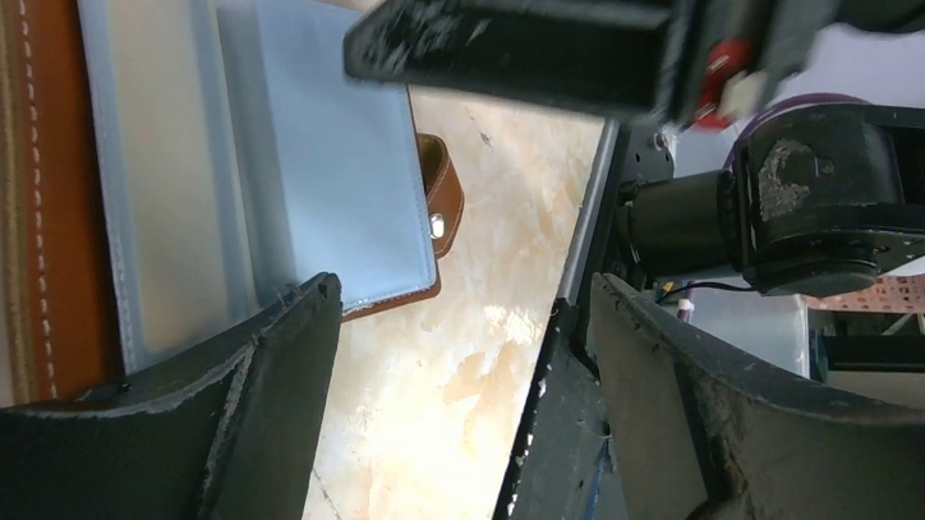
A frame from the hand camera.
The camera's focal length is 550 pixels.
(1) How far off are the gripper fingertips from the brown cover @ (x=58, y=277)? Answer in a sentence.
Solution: Distance from the claw tips to the brown cover @ (x=58, y=277) is estimated at 9.3 centimetres.
